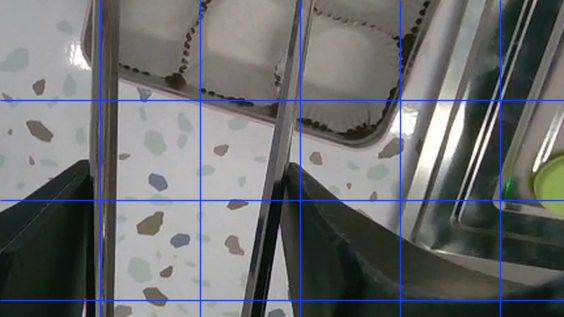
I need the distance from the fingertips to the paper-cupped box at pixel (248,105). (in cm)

17.1 centimetres.

